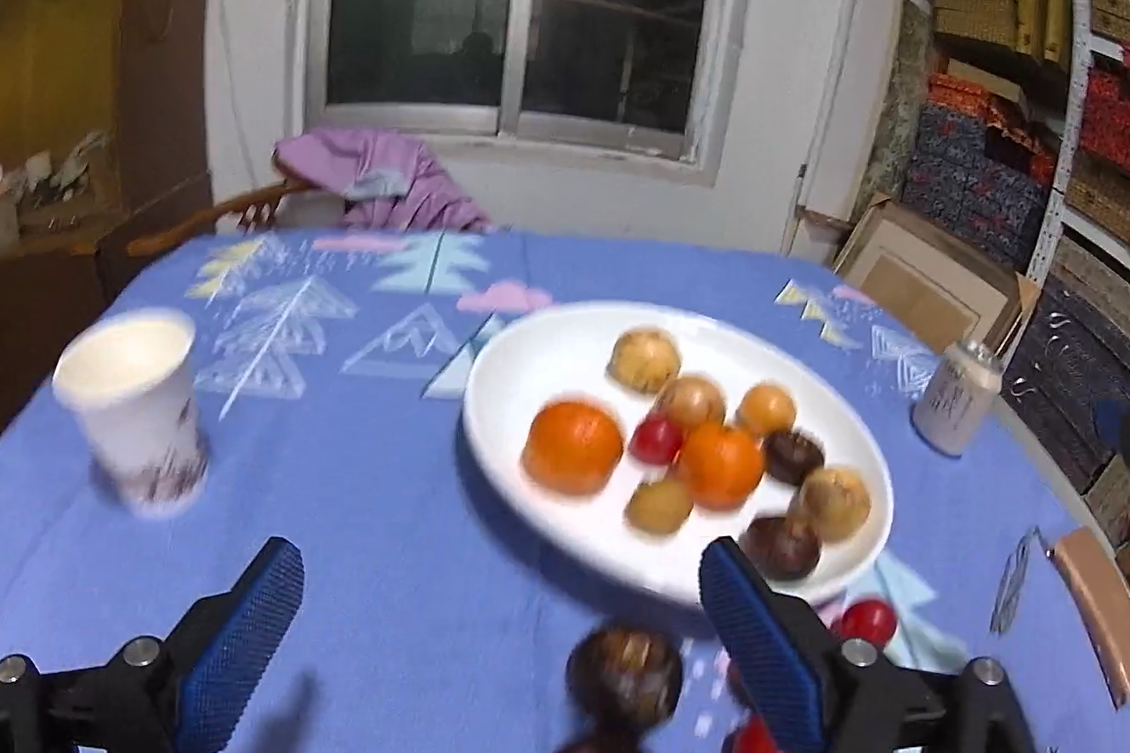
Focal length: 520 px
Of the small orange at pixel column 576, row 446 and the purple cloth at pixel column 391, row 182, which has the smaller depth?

The small orange

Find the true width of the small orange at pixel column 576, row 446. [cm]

Approximately 4.5 centimeters

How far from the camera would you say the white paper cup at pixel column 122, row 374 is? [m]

Approximately 0.217 meters

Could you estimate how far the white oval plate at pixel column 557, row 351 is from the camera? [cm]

Approximately 34.5 centimeters

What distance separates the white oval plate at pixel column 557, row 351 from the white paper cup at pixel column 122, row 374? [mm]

Approximately 265 millimeters

